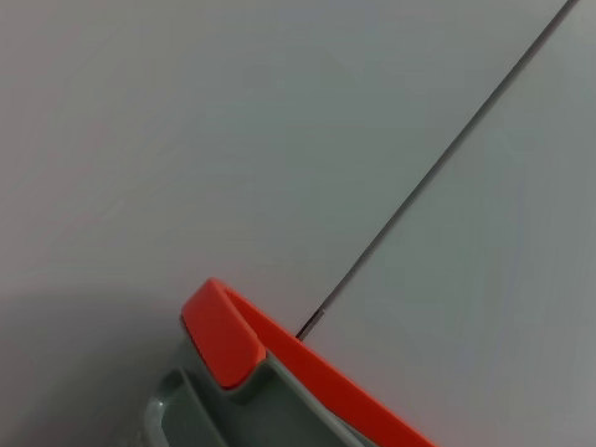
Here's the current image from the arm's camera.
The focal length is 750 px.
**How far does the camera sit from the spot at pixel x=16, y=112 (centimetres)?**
39.1 centimeters

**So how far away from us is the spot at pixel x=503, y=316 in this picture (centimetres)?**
55.1 centimeters

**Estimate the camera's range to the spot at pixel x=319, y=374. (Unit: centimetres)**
47.0 centimeters

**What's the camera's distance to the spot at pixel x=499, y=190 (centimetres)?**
52.5 centimeters

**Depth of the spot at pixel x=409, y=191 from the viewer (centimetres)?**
49.6 centimeters

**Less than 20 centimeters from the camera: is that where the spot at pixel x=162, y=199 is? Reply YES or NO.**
NO

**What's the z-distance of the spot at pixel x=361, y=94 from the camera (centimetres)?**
46.7 centimeters

